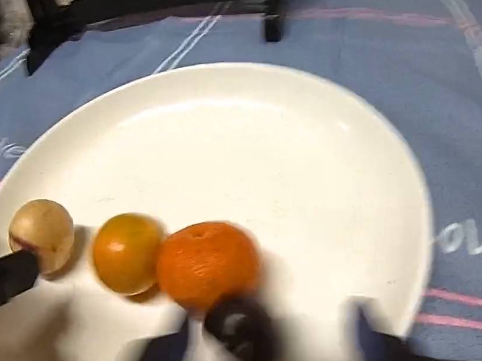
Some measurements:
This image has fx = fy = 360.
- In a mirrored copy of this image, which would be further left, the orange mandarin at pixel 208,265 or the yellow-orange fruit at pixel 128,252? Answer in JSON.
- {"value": "the orange mandarin"}
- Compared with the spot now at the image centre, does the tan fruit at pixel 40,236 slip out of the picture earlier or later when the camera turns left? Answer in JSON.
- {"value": "later"}
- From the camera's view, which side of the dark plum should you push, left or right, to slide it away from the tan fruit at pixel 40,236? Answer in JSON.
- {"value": "left"}
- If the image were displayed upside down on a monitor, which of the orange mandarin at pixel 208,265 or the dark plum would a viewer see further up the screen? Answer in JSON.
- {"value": "the dark plum"}
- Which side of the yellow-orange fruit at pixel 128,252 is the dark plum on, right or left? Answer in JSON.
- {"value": "right"}
